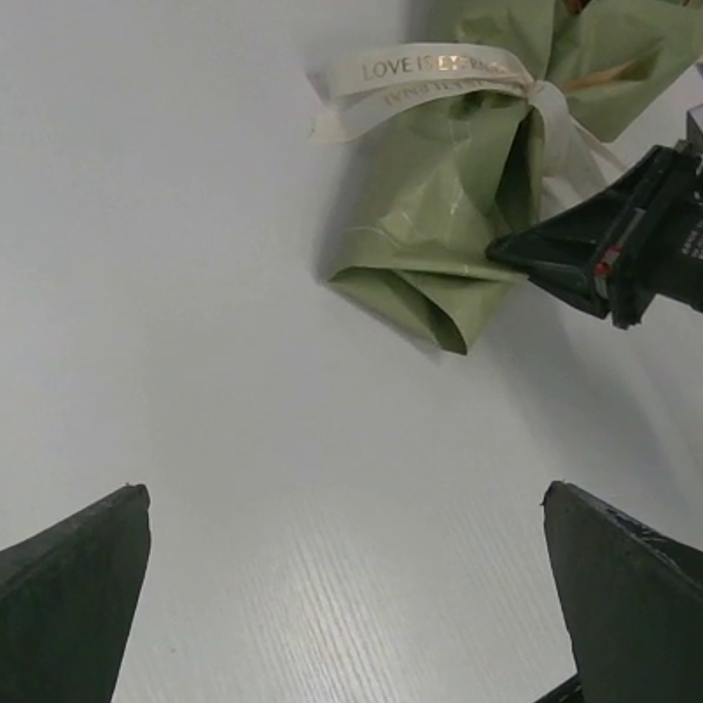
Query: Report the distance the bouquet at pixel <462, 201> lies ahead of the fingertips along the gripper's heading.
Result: 32.4 cm along the approach axis.
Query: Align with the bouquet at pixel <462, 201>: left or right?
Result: Looks like right.
